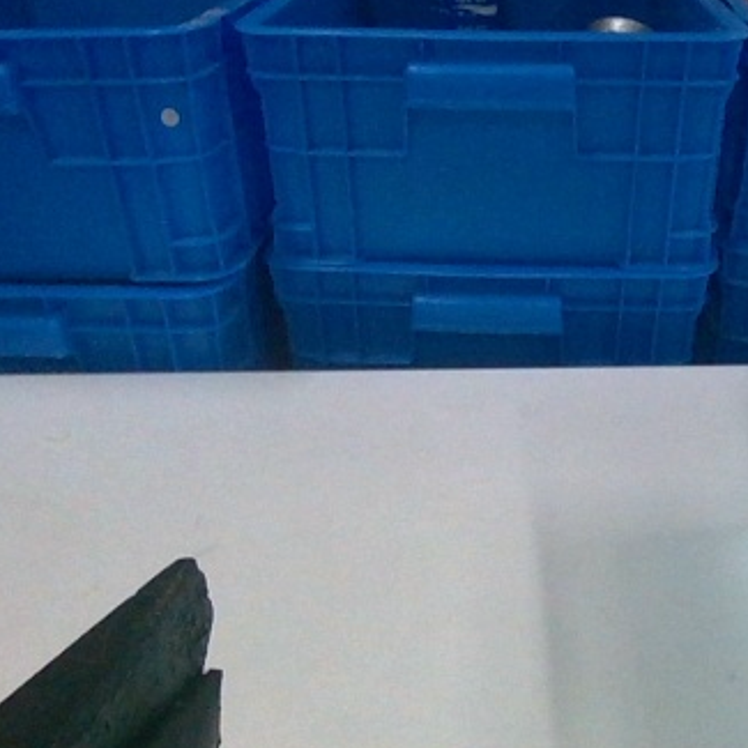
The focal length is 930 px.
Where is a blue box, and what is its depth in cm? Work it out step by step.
Pixel: (544, 141)
Edges: (265, 104), (723, 104)
Size in the image = 723 - 265 = 458 px
Real size ≈ 28.4 cm
Depth = focal length × real size / size in the image = 930 × 28.4 / 458 = 57.7 cm
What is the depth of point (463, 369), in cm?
66.6
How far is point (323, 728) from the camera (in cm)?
37.4
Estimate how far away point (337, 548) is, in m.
0.468
